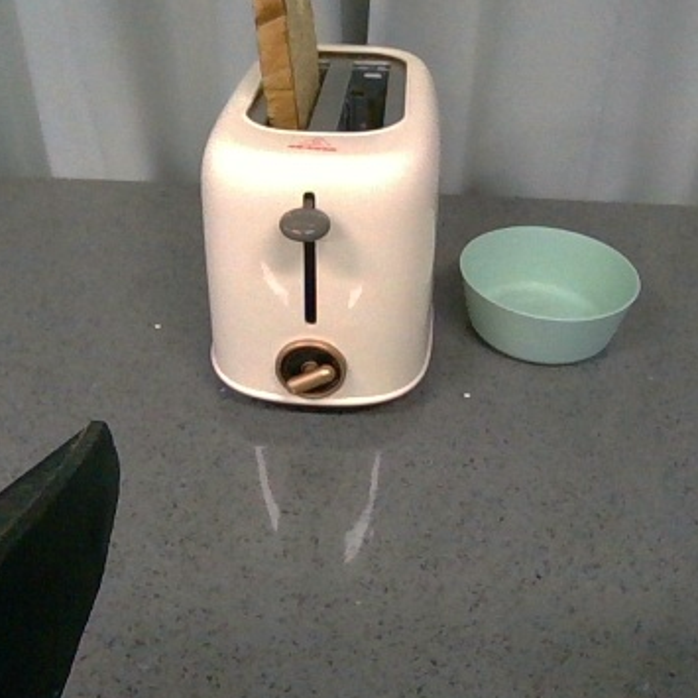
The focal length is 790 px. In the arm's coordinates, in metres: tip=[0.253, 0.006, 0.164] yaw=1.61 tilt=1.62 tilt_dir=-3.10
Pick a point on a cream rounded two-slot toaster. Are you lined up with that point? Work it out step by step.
Cream rounded two-slot toaster: at (321, 211)
Spot straight below the gripper: below the picture
Offset right in the picture ~ -0.021 m
Offset up in the picture ~ 0.272 m
Picture right, in the arm's axes = (cos(yaw), sin(yaw)) = (cos(1.61), sin(1.61)) = (-0.039, 0.999)
Picture up, in the arm's axes = (-sin(yaw), cos(yaw)) = (-0.999, -0.039)
Move = offset right * picture right + offset up * picture up = -0.021 * (-0.039, 0.999) + 0.272 * (-0.999, -0.039) = (-0.271, -0.032) m
Goal = tip + move = (0.253, 0.006) + (-0.271, -0.032) = (-0.018, -0.026) m
Length of the move = sqrt((-0.271)**2 + (-0.032)**2) = 0.273 m
Lined up (within 0.02 m)? 0.273 >= 0.02, so no
